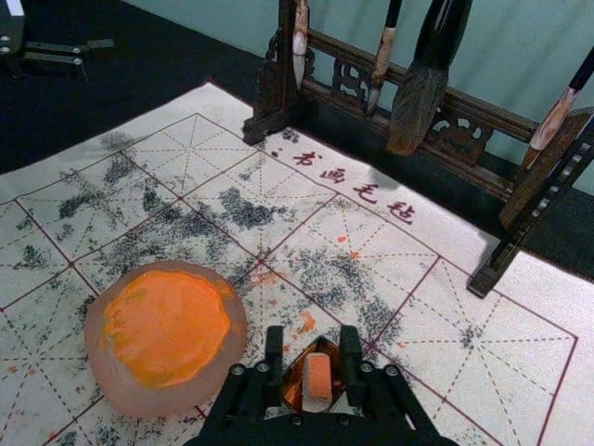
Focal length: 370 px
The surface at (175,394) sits 200mm from the camera.
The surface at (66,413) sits 204mm from the camera.
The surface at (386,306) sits 254mm from the camera.
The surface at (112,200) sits 316mm from the camera.
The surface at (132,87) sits 444mm from the camera.
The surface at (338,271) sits 273mm from the camera.
